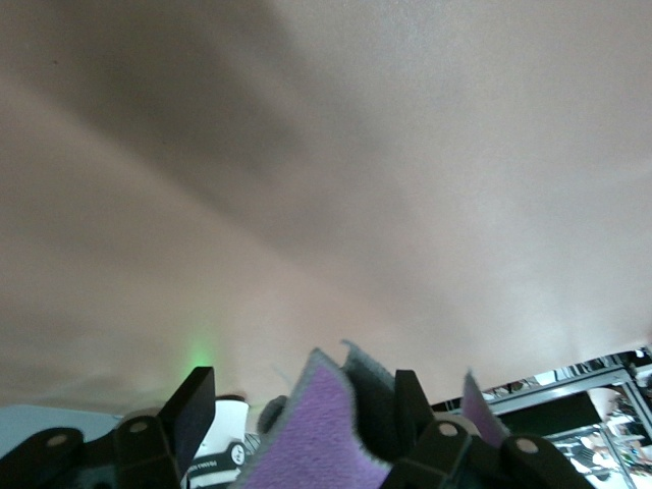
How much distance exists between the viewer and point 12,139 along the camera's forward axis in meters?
0.275

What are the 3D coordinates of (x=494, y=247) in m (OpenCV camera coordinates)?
(0.214, -0.002, 0.510)

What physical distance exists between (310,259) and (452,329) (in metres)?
0.399

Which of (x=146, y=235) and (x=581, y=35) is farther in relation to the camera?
(x=146, y=235)

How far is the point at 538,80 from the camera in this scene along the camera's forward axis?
309 mm

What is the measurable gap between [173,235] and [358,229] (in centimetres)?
18.9

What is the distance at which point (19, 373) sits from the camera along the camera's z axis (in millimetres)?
585

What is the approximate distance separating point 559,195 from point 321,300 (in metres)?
0.320

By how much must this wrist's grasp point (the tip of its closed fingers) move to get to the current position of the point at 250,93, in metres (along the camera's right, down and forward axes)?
(-0.045, -0.172, 0.113)

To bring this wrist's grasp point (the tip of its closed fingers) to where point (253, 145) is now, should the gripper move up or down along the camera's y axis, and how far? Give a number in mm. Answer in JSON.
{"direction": "up", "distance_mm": 145}

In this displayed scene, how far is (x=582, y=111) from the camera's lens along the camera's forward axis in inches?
13.47

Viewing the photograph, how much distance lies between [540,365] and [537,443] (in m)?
1.137

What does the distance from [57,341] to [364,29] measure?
54.1 cm

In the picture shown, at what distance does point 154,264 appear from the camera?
0.420 meters

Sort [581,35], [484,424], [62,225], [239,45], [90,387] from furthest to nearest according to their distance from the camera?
[90,387], [62,225], [581,35], [239,45], [484,424]

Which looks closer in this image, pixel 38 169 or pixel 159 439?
pixel 159 439

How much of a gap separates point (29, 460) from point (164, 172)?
262mm

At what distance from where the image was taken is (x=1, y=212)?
32.6cm

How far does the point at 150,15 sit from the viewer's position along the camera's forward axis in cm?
22.6

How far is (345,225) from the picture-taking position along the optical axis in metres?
0.420

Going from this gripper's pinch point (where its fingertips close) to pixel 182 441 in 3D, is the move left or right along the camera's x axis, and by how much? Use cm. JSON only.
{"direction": "left", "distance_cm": 3.6}

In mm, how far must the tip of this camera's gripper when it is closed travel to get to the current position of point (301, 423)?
46

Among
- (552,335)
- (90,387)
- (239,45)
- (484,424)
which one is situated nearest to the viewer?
(484,424)

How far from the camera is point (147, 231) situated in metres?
0.376

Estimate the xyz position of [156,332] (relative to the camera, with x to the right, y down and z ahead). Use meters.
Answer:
(-0.242, 0.117, 0.549)

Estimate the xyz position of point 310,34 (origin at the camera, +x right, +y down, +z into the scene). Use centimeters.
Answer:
(-1.2, -13.7, 25.0)
